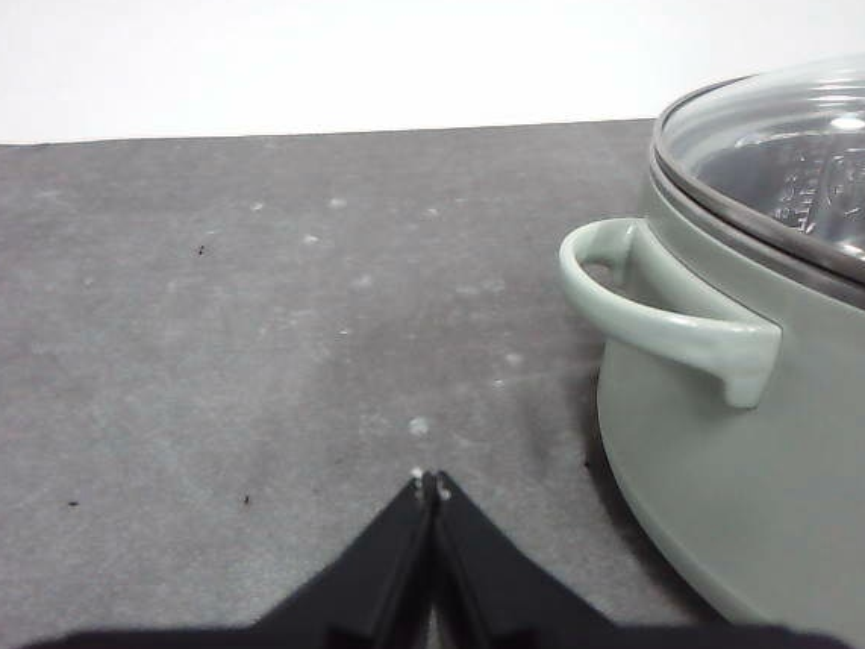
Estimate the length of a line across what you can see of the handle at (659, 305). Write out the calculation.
Physical size ≈ 7.1 cm
Edge pixels: (570, 235), (764, 387)
Size in pixels = √((764 - 570)² + (387 - 235)²) = 246 px
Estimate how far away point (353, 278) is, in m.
0.452
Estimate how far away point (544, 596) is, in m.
0.085
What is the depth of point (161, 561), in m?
0.264
